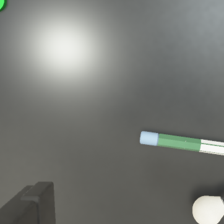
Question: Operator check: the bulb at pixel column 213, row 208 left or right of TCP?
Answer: Right.

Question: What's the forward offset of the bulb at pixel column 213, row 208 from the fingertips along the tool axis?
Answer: 0.086 meters or so.

